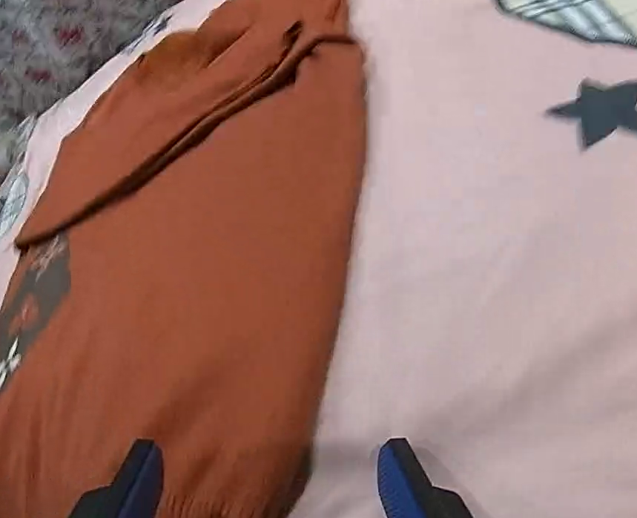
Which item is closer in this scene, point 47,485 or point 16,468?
point 47,485

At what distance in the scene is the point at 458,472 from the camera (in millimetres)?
116

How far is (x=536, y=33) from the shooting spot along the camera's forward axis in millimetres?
190

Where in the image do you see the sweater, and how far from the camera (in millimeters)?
[199,259], 240 millimeters

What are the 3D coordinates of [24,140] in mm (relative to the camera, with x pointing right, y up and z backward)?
(-570, 261, -756)

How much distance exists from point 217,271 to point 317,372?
0.284ft

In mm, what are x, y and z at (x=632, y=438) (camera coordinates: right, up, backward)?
(83, -42, -92)

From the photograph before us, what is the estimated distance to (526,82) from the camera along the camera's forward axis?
0.580ft

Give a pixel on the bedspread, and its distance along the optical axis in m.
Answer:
(570, 303), 0.123 m

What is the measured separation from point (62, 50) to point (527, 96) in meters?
0.779

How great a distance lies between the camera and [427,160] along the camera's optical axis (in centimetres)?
18.8

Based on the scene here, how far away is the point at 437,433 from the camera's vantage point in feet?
0.416

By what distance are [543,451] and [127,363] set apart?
200 mm

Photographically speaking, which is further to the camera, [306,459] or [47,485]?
[47,485]

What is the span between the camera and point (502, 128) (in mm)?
172

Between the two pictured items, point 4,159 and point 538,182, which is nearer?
point 538,182

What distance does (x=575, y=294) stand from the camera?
0.123 meters

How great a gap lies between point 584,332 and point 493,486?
5.1 centimetres

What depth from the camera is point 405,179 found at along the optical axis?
190mm
